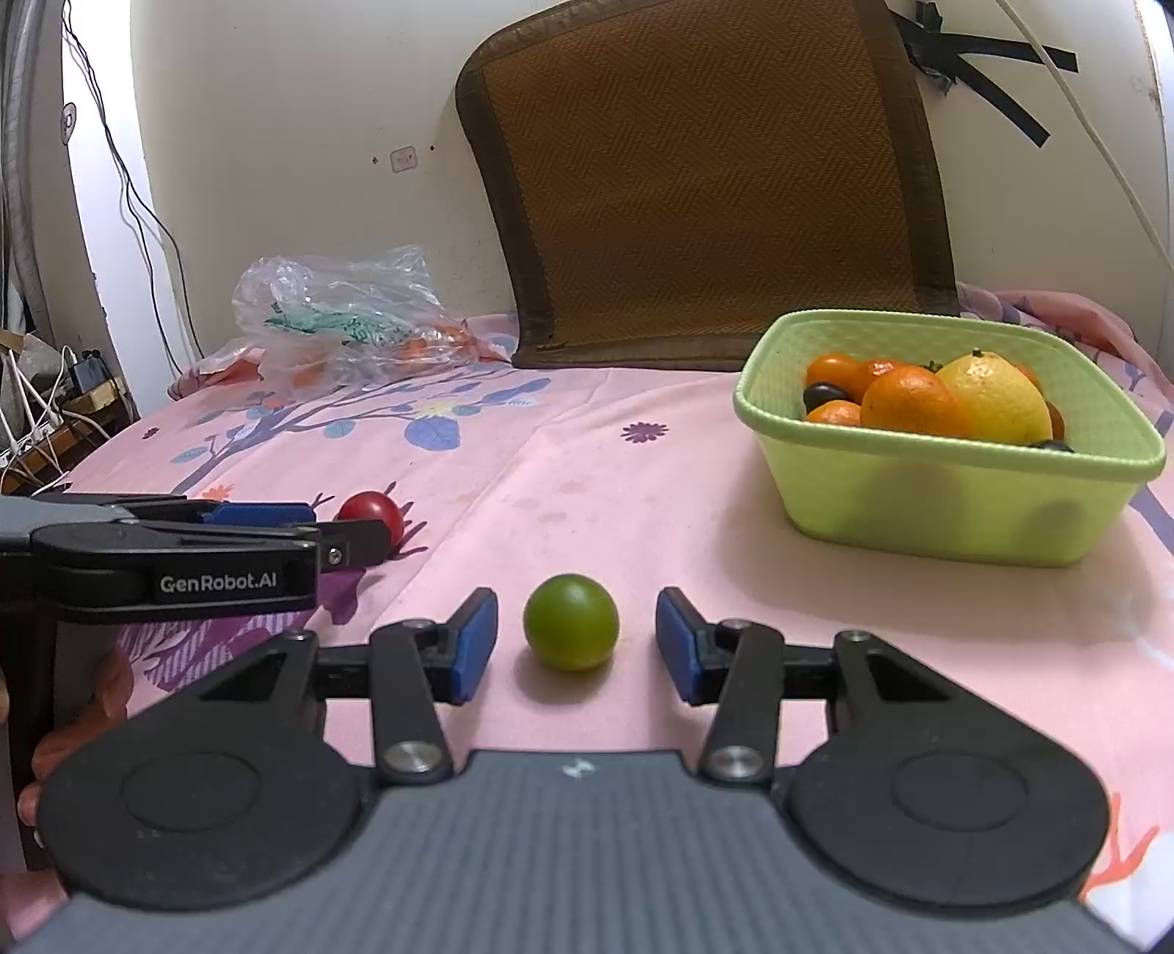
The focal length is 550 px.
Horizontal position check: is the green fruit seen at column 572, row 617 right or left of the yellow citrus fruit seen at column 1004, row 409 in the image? left
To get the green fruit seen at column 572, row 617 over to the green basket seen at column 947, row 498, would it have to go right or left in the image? right
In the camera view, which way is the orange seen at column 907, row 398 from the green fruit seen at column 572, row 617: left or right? right
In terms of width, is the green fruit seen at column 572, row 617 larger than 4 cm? no
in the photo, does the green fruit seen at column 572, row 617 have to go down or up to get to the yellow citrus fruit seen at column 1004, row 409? up
